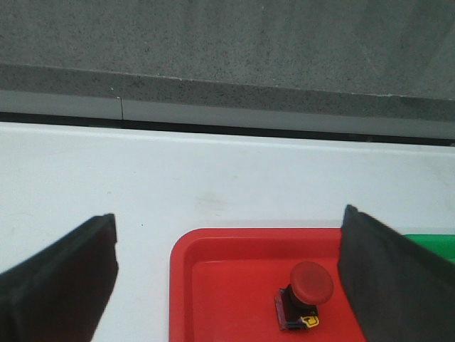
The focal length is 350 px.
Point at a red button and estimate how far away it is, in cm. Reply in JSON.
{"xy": [311, 283], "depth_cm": 30.6}
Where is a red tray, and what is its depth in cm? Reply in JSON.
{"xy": [228, 272], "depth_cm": 38.2}
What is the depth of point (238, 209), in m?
0.45
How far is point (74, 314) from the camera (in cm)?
8.4
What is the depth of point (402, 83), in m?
0.54
